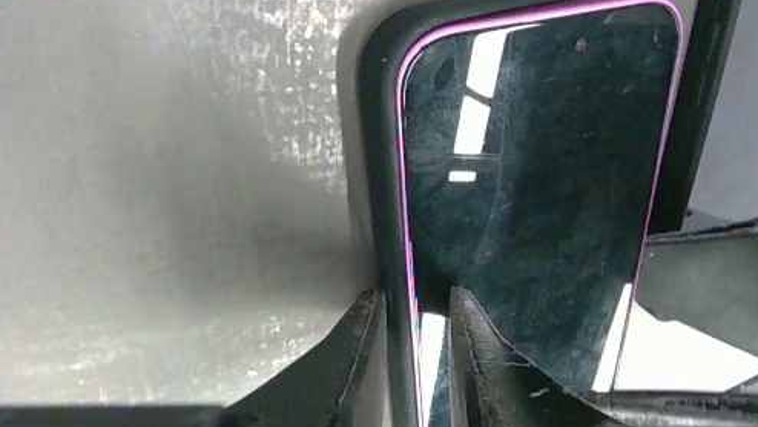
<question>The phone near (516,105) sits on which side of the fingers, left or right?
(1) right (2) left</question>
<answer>1</answer>
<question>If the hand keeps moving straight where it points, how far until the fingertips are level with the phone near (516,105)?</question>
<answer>2.1 cm</answer>
